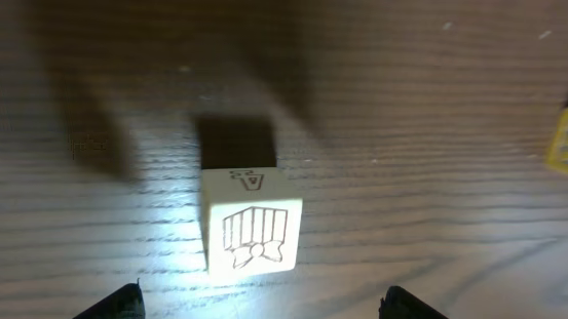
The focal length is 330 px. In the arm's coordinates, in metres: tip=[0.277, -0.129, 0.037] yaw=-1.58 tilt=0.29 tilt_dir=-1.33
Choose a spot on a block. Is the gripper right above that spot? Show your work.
Block: at (251, 196)
Where the gripper would land: (244, 264)
Offset right in the image ≈ 0.003 m
Offset up in the image ≈ 0.024 m
Image right, in the arm's axes = (cos(yaw), sin(yaw)) = (cos(-1.58), sin(-1.58)) = (-0.009, -1.000)
Image up, in the arm's axes = (-sin(yaw), cos(yaw)) = (1.000, -0.009)
Move = offset right × image right + offset up × image up = 0.003 × (-0.009, -1.000) + 0.024 × (1.000, -0.009) = (0.024, -0.003) m
Goal = tip + move = (0.277, -0.129) + (0.024, -0.003) = (0.301, -0.132) m
Distance to move = √(0.024² + (-0.003)²) = 0.024 m
Lined up (within 0.02 m)? 0.024 ≥ 0.02, so no
